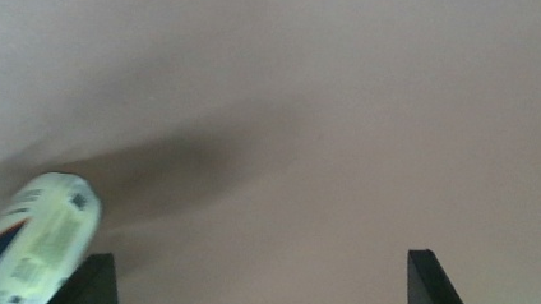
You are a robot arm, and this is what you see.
Q: how far forward must the claw go to be level with the can
A. 15.9 centimeters B. 29.1 centimeters
A: A
Q: State the lateral offset of the can with respect to the gripper tips.
A. 17.6 centimeters to the left B. 17.6 centimeters to the right
A: A
